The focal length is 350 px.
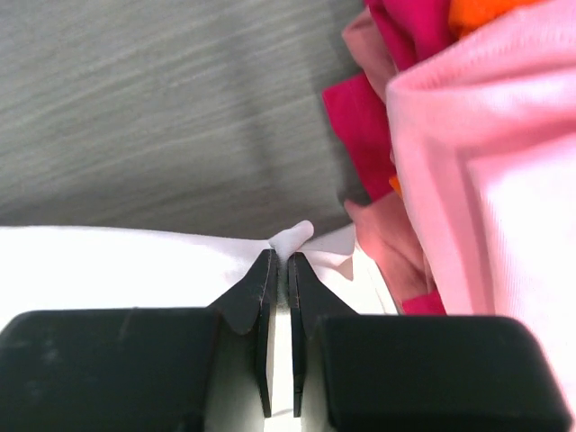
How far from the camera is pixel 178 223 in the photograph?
23.0 centimetres

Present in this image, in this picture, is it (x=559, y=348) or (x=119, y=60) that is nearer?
(x=559, y=348)

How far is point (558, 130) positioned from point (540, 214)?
0.023m

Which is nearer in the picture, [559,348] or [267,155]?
[559,348]

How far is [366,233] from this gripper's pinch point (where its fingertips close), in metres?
0.075

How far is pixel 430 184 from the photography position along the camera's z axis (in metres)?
0.120

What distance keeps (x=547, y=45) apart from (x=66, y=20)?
0.237 metres

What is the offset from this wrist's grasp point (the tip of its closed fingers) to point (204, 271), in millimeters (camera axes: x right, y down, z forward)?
(-35, 7, 7)

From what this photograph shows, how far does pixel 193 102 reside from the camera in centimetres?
20.9

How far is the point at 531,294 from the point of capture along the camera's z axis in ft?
0.351

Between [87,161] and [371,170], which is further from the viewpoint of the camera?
[87,161]

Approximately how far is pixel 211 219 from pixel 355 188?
9.3 centimetres

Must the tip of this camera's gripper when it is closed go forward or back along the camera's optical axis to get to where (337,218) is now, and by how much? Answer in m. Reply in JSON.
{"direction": "forward", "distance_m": 0.071}

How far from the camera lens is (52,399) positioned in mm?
30

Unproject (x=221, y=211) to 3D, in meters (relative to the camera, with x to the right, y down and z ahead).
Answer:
(-0.043, -0.003, 0.226)

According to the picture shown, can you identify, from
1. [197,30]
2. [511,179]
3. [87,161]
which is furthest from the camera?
[87,161]

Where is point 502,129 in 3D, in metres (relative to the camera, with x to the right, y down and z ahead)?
(0.060, -0.024, 0.099)

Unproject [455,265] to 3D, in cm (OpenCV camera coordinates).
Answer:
(6.0, 1.8, 12.6)

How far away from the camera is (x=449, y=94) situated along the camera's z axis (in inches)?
4.17

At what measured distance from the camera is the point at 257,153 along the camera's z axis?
0.701 ft

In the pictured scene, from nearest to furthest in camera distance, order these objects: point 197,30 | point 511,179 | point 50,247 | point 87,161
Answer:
point 511,179 < point 50,247 < point 197,30 < point 87,161

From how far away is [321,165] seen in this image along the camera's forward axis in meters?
0.212

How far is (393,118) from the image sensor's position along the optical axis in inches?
4.77

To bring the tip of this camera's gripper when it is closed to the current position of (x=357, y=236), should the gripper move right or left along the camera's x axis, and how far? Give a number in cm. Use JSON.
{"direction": "right", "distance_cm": 4.4}

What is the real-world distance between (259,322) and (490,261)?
0.253 ft

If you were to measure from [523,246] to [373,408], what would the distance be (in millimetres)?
94

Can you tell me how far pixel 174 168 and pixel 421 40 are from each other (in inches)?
6.14
